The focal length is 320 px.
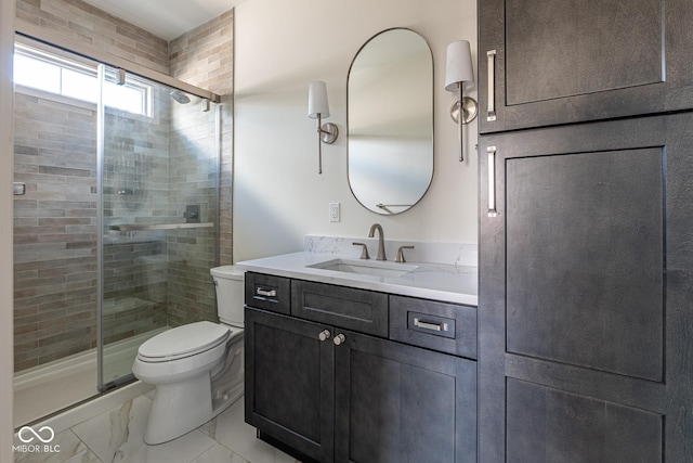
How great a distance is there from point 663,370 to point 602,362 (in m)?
0.11

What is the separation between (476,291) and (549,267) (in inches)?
9.0

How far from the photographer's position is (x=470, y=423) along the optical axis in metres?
1.00

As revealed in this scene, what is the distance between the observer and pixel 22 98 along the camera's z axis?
2.06 m

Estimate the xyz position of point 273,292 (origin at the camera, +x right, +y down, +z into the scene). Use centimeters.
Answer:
(-33, 27, 144)

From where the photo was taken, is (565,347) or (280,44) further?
(280,44)

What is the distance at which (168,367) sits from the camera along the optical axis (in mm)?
1568

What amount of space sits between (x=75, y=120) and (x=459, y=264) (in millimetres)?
2784

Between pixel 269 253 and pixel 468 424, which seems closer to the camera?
pixel 468 424

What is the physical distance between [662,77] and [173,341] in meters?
2.14

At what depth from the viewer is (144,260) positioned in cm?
231

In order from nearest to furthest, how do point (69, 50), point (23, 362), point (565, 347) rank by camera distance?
point (565, 347) < point (69, 50) < point (23, 362)

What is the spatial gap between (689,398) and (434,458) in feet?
2.29

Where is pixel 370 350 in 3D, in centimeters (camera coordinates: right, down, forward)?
(9, 44, 119)

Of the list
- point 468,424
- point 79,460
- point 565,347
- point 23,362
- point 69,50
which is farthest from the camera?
point 23,362

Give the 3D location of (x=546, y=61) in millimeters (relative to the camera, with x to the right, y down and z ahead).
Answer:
(537, -457, 862)

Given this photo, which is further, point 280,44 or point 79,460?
point 280,44

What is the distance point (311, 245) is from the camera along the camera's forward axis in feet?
6.63

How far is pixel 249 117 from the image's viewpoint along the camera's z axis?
2.35m

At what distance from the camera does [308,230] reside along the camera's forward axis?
6.77ft

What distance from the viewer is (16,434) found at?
63.7 inches

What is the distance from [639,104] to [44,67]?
3.07m

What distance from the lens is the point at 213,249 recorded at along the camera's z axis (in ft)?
8.30
